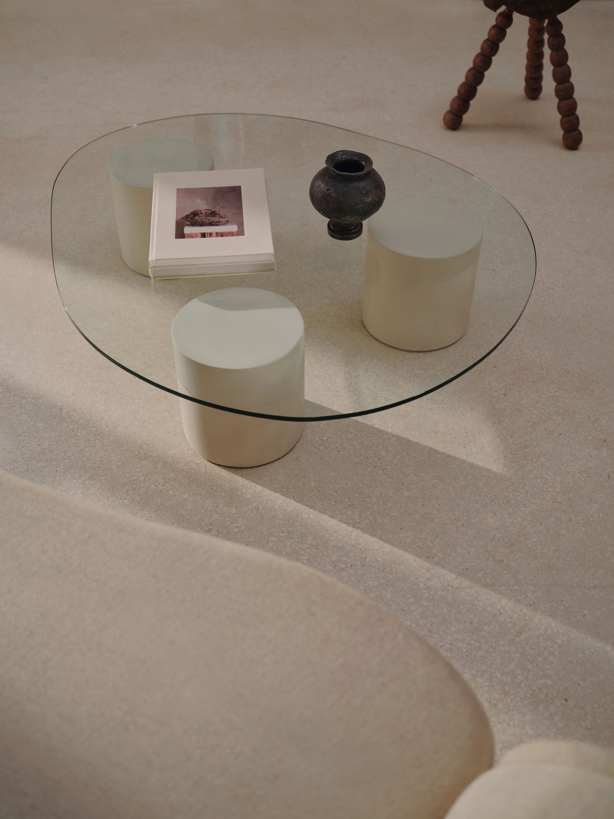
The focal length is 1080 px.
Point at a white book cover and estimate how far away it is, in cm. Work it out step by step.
Pixel: (211, 224)
Opposite edges: (152, 232), (269, 215)
Span in pixels = √((269 − 152)² + (232 − 215)²) = 118 px
Real span ≈ 27.1 cm
Distance from the camera = focal length × real span ÷ span in pixels = 1080 × 27.1 ÷ 118 = 248.0 cm
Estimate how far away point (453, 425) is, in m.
2.757
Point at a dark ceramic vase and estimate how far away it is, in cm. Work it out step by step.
Pixel: (347, 192)
Opposite edges: (343, 240), (351, 151)
Span in pixels = √((351 − 343)² + (240 − 151)²) = 89 px
Real span ≈ 20.1 cm
Distance from the camera = focal length × real span ÷ span in pixels = 1080 × 20.1 ÷ 89 = 243.9 cm
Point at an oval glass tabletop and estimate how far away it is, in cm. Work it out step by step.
Pixel: (297, 255)
Opposite edges: (51, 235), (530, 291)
Span in pixels = √((530 − 51)² + (291 − 235)²) = 482 px
Real span ≈ 112.4 cm
Distance from the camera = focal length × real span ÷ span in pixels = 1080 × 112.4 ÷ 482 = 251.9 cm
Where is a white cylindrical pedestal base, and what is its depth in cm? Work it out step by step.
Pixel: (241, 374)
Opposite edges: (236, 287), (245, 466)
Span in pixels = √((245 − 236)² + (466 − 287)²) = 179 px
Real span ≈ 38.8 cm
Distance from the camera = focal length × real span ÷ span in pixels = 1080 × 38.8 ÷ 179 = 234.1 cm
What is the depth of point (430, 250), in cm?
241.6
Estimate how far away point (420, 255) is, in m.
2.404
